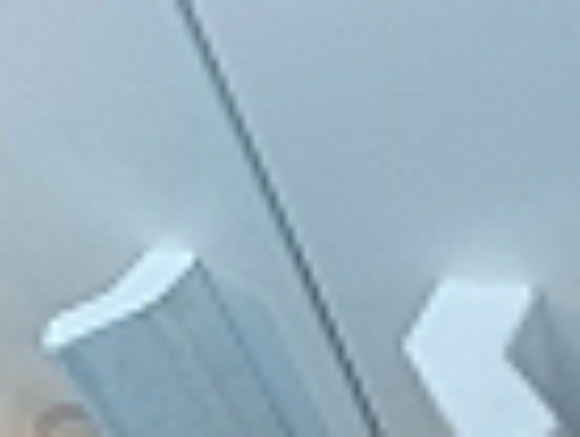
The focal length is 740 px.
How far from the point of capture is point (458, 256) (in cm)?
11.2

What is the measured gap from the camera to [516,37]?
89 mm

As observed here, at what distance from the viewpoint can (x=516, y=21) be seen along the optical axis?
0.088m

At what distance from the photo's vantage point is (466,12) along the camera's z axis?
91 mm

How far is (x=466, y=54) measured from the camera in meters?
0.094

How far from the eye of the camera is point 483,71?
3.70 inches

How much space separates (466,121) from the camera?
0.099m
